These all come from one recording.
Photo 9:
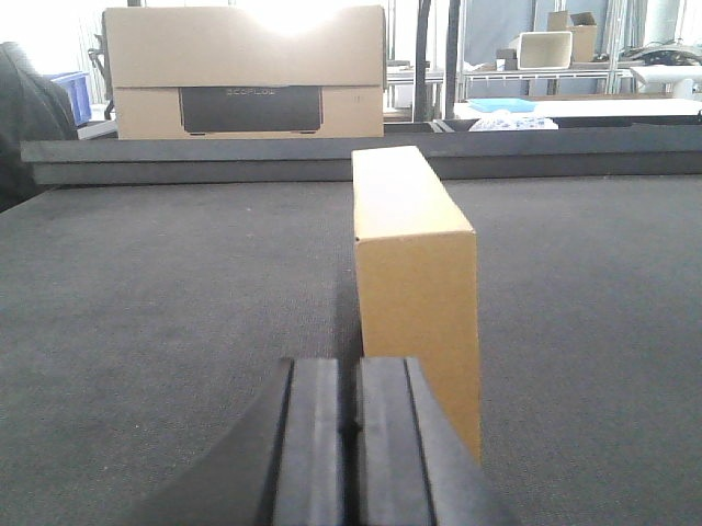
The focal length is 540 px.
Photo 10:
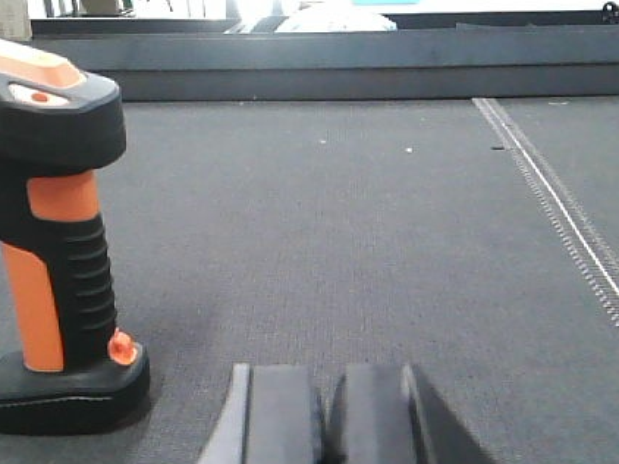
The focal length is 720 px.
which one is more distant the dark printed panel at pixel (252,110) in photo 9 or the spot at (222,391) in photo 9 the dark printed panel at pixel (252,110) in photo 9
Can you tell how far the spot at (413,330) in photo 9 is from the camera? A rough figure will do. 0.24 m
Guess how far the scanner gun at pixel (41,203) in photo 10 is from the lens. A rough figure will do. 0.31 m
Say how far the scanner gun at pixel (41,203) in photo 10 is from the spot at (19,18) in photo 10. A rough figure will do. 0.95 m
